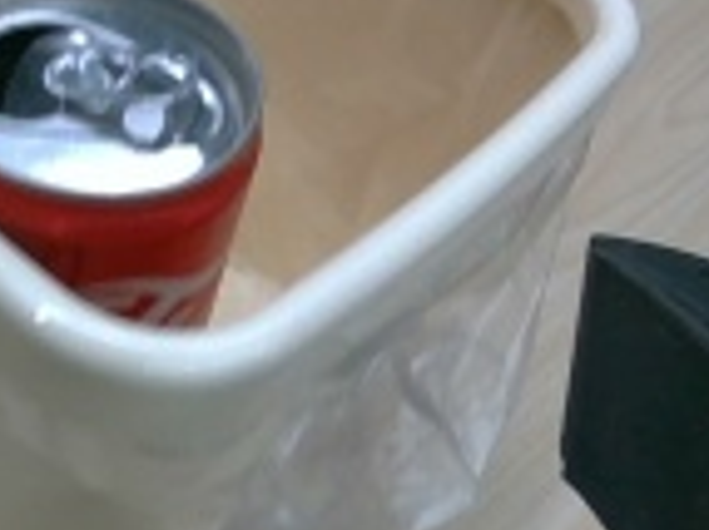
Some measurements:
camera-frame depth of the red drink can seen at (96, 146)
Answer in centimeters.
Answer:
15.7 cm
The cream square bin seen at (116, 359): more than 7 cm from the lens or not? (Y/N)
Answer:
Y
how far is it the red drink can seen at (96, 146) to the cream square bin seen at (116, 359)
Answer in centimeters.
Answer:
3.6 cm
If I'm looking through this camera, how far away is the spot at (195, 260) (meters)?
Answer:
0.169 m
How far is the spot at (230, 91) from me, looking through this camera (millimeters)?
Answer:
170 mm
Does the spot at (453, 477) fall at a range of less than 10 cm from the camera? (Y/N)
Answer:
N
